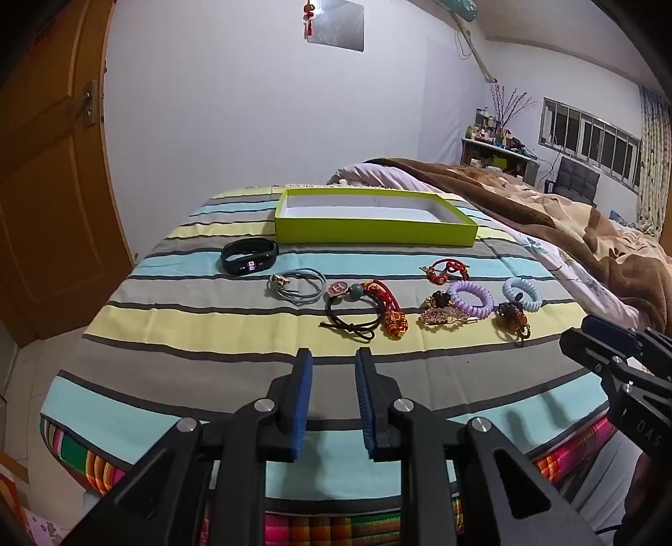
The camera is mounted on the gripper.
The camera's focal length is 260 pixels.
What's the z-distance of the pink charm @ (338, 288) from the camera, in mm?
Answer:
232 millimeters
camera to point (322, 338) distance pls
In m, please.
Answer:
0.193 meters
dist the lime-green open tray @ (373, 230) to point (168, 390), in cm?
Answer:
27.3 centimeters
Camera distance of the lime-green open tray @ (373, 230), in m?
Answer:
0.309 meters
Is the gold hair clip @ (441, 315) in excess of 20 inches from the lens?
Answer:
no
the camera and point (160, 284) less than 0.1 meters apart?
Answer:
no
